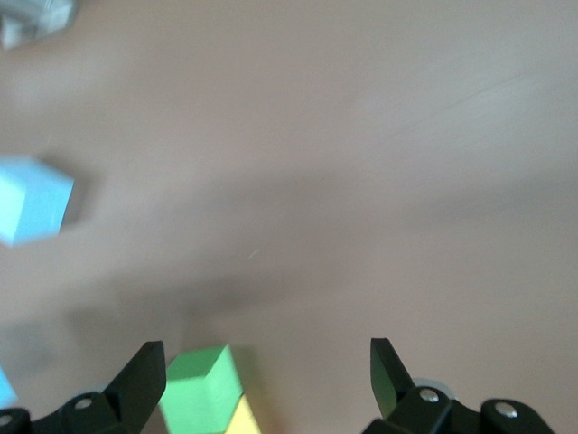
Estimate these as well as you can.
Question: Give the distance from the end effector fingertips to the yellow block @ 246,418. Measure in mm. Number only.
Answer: 286

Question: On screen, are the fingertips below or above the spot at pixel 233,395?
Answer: above

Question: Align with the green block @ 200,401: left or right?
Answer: left

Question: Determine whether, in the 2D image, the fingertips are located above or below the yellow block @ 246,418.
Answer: above

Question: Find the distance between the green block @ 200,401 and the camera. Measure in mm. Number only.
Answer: 338

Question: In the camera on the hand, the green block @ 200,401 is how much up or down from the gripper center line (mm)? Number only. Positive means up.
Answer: -138

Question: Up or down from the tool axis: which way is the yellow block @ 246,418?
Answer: down

